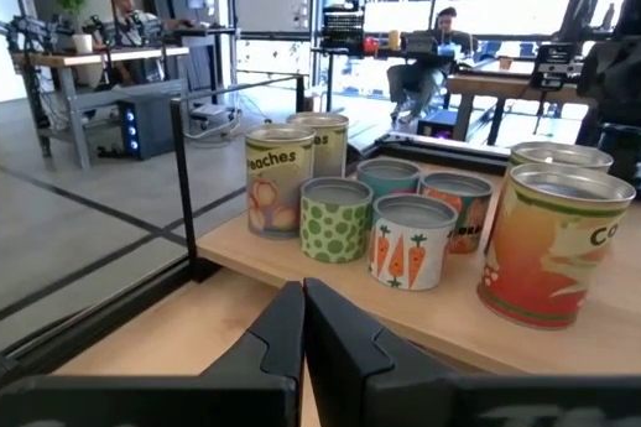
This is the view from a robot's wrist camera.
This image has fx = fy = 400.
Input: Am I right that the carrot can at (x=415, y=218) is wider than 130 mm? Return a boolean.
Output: False
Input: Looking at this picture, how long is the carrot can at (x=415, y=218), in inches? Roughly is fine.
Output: 3 in
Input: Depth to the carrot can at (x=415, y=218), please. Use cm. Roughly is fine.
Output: 32 cm
